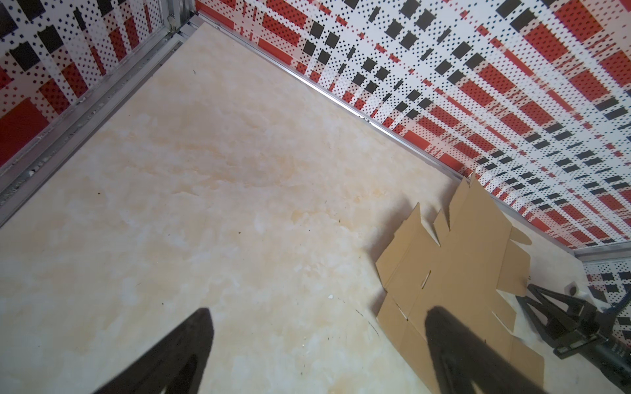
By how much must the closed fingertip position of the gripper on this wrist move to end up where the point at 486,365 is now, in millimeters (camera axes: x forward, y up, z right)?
(-30, 5, 49)

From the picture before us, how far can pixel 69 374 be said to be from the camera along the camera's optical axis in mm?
181

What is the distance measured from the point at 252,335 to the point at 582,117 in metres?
0.64

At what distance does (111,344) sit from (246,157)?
0.743 ft

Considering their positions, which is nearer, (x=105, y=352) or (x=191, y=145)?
(x=105, y=352)

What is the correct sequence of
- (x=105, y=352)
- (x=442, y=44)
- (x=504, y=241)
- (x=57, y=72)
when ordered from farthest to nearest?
(x=504, y=241) → (x=442, y=44) → (x=57, y=72) → (x=105, y=352)

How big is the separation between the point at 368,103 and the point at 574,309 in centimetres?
53.1

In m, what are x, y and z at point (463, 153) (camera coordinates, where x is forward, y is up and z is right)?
(0.542, 0.094, 0.351)

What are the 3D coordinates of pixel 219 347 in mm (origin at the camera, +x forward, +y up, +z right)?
(228, -147, -104)

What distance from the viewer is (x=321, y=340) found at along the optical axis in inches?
10.73

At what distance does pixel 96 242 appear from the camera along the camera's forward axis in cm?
21.6

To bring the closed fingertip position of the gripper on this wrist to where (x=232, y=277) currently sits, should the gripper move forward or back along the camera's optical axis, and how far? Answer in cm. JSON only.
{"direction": "forward", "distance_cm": 16.1}

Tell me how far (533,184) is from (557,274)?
0.750 ft

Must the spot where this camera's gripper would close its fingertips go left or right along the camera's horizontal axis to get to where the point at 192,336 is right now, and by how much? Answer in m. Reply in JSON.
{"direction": "left", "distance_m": 0.045}

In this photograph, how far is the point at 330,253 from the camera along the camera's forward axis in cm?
31.8

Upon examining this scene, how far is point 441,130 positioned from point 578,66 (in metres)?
0.21

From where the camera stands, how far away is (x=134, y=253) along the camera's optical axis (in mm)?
226

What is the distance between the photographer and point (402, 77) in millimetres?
424

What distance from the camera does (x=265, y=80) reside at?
0.38 m

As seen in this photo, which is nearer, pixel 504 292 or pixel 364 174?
pixel 364 174

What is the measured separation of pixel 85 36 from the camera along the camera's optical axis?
26.9cm

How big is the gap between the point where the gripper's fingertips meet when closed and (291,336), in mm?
199

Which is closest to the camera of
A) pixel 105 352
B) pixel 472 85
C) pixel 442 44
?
pixel 105 352

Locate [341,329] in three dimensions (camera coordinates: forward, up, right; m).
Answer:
(0.288, -0.164, 0.027)

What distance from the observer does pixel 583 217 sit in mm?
597

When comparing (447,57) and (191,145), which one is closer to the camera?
(191,145)

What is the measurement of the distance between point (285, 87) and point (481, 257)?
503 millimetres
